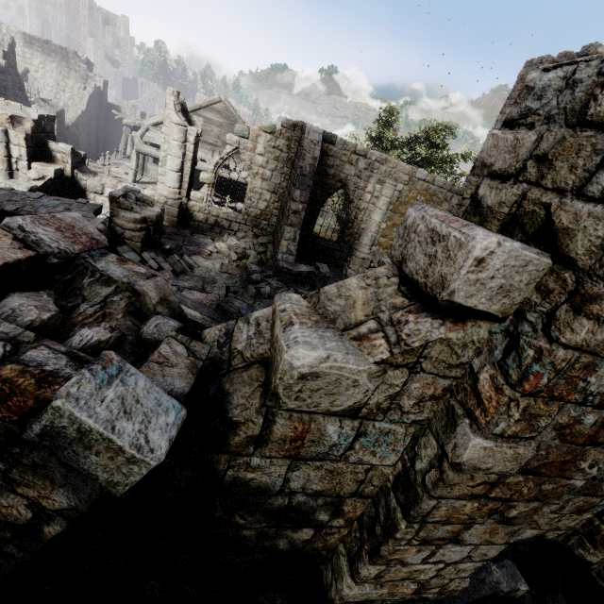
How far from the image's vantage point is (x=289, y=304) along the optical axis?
217cm

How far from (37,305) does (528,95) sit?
10.3 feet

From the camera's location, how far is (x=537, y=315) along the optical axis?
5.31 ft

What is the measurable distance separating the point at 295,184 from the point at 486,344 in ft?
37.4

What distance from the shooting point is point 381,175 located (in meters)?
15.1

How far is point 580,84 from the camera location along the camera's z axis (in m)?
1.66

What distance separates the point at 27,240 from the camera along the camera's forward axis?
1654 mm

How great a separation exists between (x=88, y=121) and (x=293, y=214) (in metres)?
29.6

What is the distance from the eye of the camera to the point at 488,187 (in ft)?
7.00

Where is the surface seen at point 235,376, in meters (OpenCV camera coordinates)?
(-0.45, 0.51, 2.06)

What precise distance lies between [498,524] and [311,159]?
12.2 meters

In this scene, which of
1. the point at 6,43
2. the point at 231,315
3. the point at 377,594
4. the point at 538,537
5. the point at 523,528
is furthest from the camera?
the point at 6,43

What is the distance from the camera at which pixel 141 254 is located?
956cm

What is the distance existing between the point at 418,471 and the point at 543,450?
0.80m

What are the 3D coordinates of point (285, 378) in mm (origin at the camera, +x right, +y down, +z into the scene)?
(-97, 450, 1769)

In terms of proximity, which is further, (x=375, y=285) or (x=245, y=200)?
(x=245, y=200)

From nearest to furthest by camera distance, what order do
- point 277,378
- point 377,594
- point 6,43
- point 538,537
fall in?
point 277,378
point 377,594
point 538,537
point 6,43

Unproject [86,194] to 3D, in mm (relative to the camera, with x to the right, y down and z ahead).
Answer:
(-9818, -4877, 13750)

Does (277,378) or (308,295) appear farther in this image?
(308,295)

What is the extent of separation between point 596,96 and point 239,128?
14.0 metres

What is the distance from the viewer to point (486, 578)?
11.7 feet

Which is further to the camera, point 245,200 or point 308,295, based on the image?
point 245,200

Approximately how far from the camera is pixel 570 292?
1.49m
